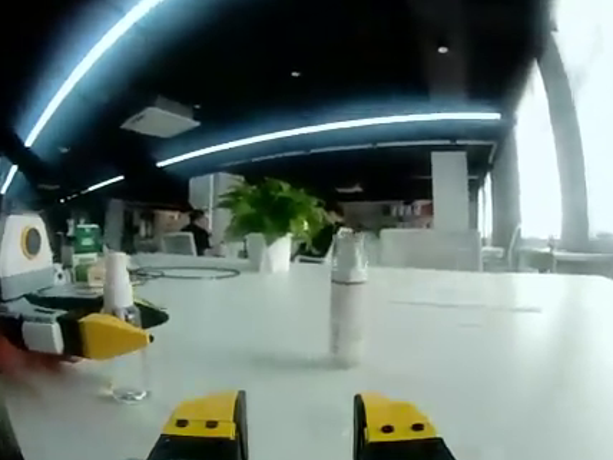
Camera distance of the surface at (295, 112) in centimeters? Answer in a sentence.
The depth is 392 cm.

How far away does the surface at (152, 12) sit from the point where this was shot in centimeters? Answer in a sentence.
It's roughly 186 cm from the lens.

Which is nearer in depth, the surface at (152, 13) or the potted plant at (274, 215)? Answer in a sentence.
I'd say the potted plant at (274, 215).

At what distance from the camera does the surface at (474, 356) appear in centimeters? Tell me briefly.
Depth: 27 cm.

